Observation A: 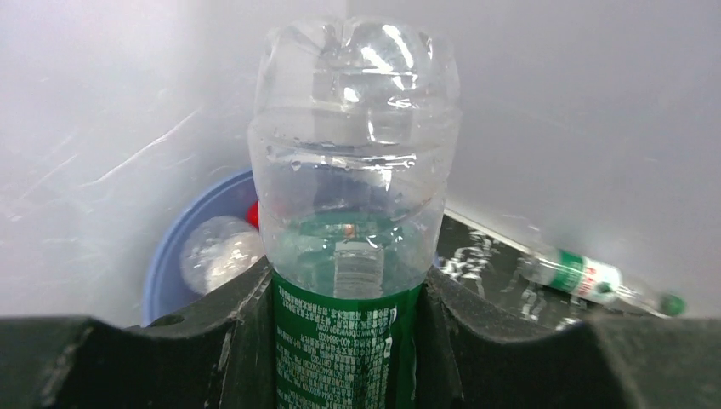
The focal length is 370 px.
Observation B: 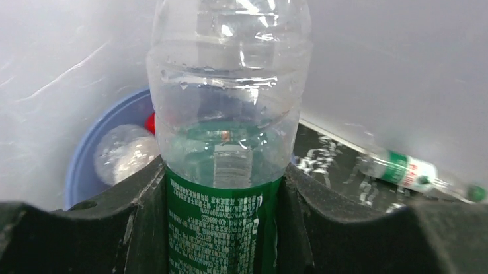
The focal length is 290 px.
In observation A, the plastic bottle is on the right.
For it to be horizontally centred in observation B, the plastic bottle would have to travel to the left.
